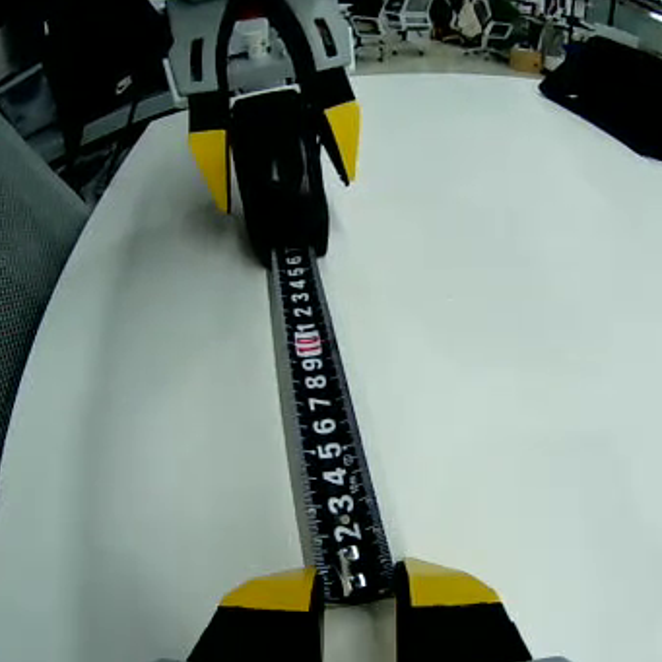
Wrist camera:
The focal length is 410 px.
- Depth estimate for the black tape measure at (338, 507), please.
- 12.9 cm
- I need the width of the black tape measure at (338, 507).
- 2.4 cm
